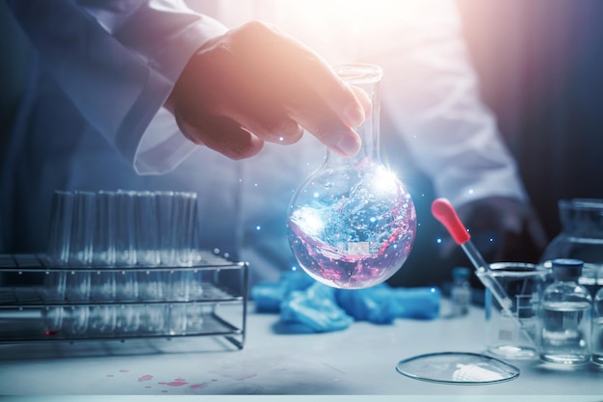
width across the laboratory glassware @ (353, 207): 3 inches
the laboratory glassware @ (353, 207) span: 5 inches
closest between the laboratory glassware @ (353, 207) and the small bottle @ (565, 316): the laboratory glassware
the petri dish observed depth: 29 inches
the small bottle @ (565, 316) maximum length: 3 inches
